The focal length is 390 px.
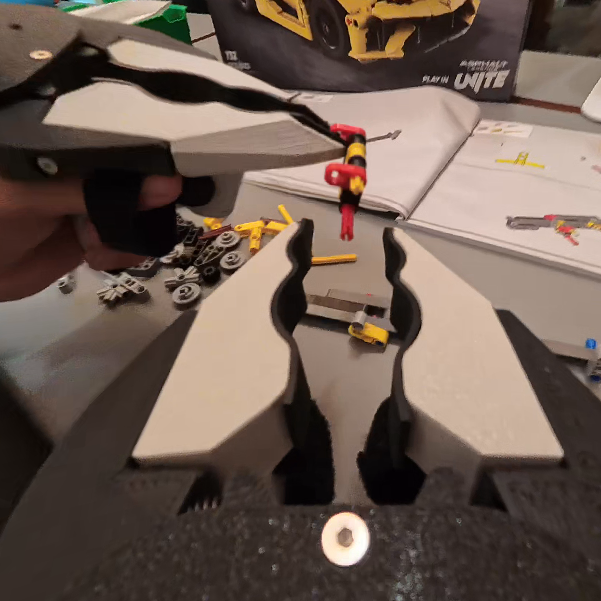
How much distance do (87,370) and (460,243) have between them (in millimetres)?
258

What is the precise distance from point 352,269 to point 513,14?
320 mm

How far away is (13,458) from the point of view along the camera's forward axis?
20.8cm

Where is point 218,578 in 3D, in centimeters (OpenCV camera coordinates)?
(-0.9, 3.3, 5.1)

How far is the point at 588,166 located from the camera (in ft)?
0.956

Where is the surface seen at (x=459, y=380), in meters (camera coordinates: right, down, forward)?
(0.032, 0.015, 0.073)

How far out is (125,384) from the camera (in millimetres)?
83

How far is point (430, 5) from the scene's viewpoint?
0.365 metres

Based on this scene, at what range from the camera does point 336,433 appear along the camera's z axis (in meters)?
0.200

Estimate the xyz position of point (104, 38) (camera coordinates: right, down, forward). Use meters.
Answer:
(-0.079, -0.110, 0.167)

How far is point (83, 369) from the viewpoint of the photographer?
260 mm

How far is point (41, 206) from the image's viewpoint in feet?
0.538

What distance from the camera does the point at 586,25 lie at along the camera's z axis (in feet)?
7.346

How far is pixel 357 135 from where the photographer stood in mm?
147

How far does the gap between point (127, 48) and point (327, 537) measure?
0.615 feet
